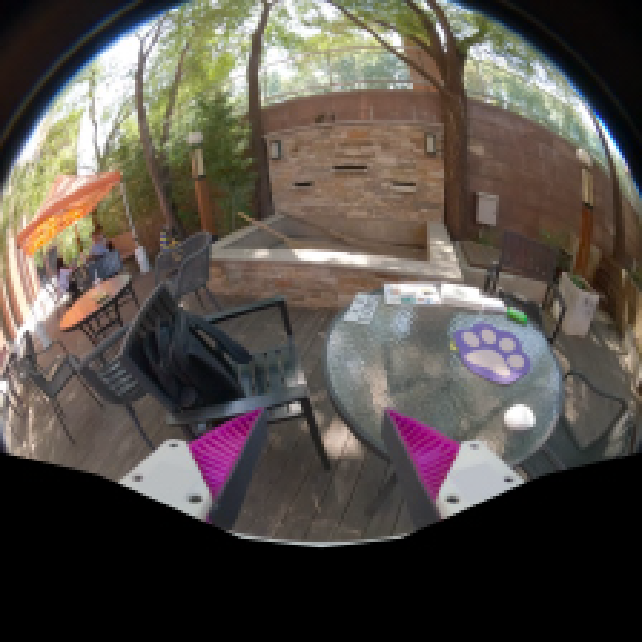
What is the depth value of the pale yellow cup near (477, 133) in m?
Not visible.
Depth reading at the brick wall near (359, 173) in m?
3.03
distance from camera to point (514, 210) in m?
2.56
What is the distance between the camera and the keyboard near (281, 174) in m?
Can't see any keyboard.
